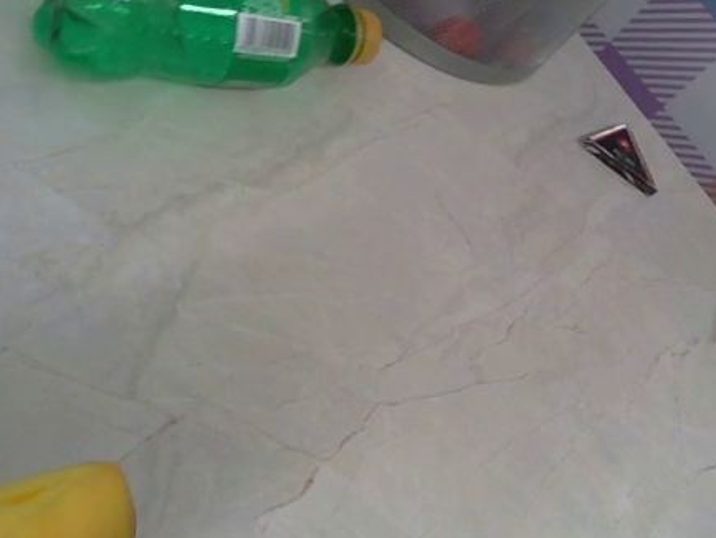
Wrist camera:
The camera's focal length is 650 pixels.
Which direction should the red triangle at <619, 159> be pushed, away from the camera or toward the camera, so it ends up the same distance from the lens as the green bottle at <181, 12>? toward the camera
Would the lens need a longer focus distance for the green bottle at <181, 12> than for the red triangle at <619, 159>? no
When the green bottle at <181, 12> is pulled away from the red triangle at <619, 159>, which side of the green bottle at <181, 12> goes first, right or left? left
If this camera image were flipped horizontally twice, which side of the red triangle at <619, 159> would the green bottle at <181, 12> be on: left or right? left
